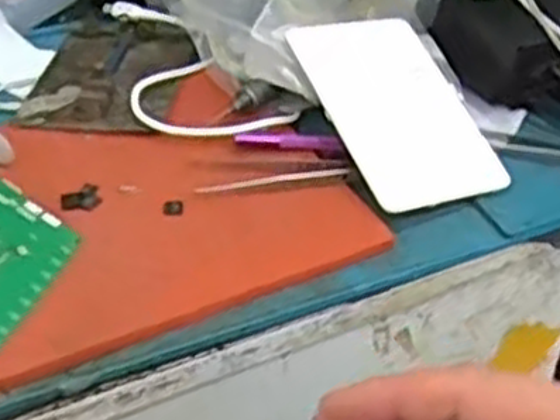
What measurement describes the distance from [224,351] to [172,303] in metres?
0.037

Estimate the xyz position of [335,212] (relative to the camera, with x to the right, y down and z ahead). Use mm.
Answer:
(30, 1, 536)

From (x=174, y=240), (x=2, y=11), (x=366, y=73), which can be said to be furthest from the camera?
(x=2, y=11)

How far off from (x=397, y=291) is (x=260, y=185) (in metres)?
0.098

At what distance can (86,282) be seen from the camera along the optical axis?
0.497m

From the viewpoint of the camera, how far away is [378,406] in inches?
11.84

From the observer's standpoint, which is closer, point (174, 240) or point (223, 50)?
point (174, 240)

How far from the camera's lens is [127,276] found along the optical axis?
1.653 ft

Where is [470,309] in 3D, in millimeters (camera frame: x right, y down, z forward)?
(114, 59, 577)

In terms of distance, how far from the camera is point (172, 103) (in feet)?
1.999

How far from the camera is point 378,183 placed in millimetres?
536

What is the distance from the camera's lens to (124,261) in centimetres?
51.0

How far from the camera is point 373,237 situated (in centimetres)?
52.4

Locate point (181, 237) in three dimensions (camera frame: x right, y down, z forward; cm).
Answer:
(-5.2, 1.5, 52.5)

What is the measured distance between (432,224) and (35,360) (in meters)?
0.217

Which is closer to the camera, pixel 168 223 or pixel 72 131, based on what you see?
pixel 168 223

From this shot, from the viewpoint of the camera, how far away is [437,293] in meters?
0.537

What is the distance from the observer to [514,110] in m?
0.622

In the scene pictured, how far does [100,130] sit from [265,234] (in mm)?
130

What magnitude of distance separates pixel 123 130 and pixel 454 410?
348mm

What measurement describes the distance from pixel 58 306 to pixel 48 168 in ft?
0.355

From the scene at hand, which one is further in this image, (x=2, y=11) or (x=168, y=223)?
(x=2, y=11)

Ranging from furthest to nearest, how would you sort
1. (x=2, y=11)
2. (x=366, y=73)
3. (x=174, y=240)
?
(x=2, y=11)
(x=366, y=73)
(x=174, y=240)
